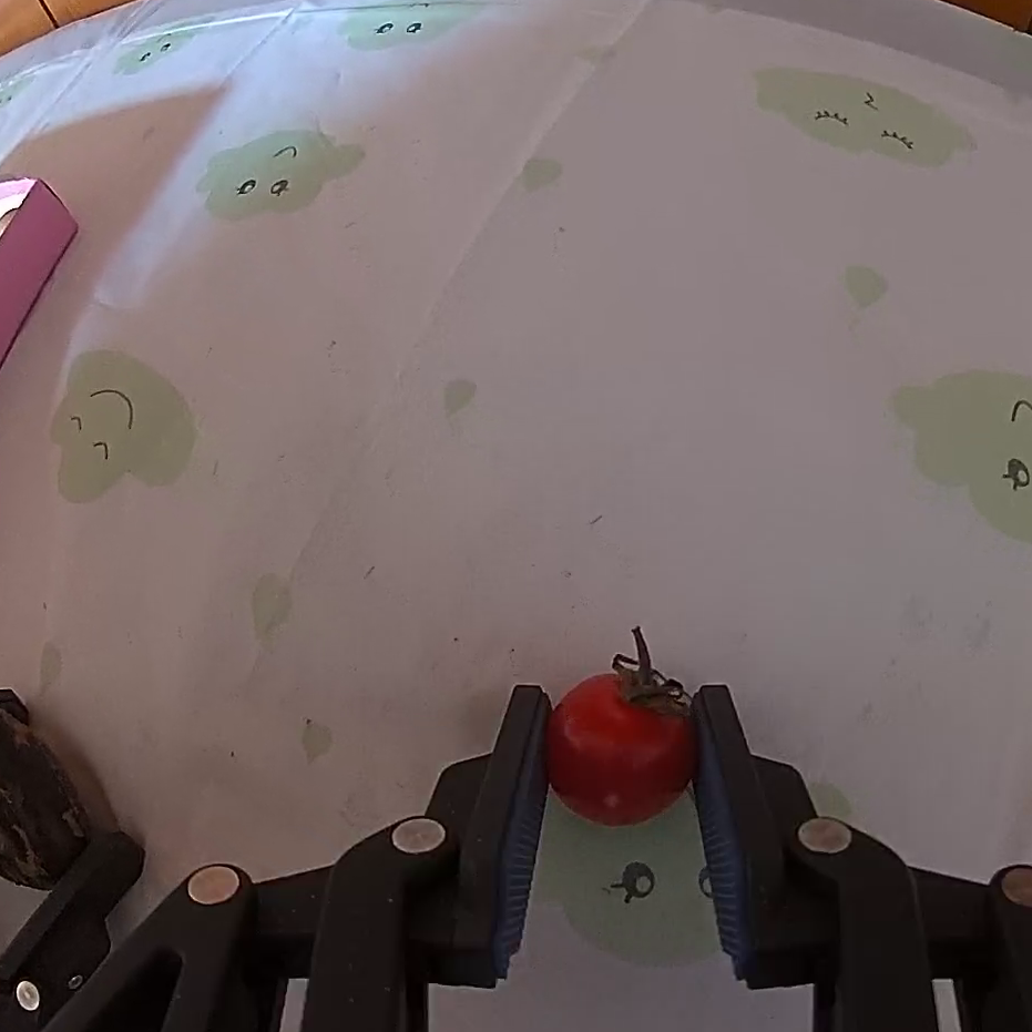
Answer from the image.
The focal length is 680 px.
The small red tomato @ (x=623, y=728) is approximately 2.8 cm in width.
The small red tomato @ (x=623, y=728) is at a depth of 10.6 cm.
